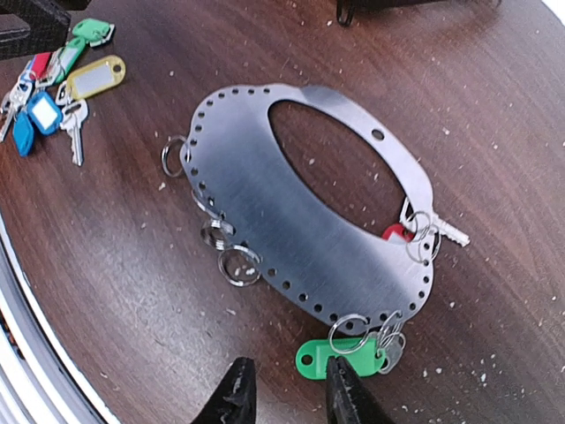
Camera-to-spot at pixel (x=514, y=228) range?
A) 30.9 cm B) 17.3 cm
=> B
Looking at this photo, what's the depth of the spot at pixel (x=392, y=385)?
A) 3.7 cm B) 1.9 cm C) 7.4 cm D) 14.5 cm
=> D
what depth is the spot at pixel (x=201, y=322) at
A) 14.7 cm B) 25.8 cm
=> A
